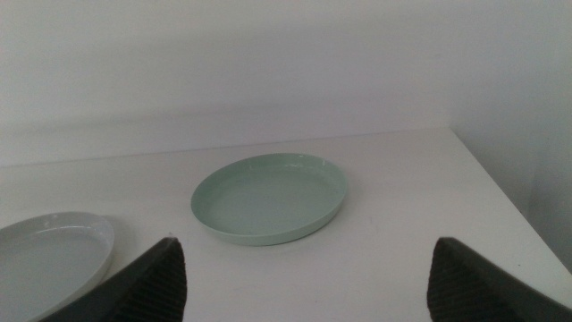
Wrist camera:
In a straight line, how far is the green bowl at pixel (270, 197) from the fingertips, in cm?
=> Around 37.1 cm, I'd say.
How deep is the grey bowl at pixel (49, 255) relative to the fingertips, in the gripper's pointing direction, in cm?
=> 27.0 cm more.
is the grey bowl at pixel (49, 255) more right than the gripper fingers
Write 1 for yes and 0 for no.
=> 0
